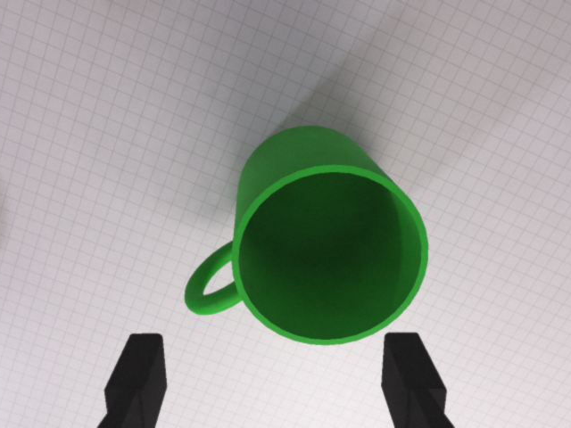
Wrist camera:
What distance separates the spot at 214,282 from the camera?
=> 0.327 m
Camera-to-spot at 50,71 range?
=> 0.279 m
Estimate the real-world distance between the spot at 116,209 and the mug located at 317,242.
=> 0.123 m
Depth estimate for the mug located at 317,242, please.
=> 0.318 m
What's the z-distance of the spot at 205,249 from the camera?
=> 0.319 m
